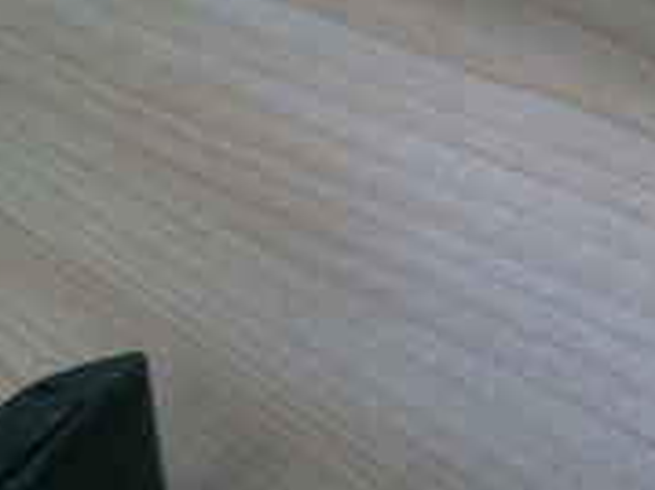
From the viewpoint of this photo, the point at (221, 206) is 4.8 inches away.
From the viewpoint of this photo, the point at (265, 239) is 4.7 inches away.
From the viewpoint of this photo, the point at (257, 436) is 4.0 inches away.
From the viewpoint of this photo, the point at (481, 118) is 4.9 inches away.
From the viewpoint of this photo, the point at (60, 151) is 5.2 inches away.
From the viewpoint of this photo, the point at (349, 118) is 5.0 inches away.
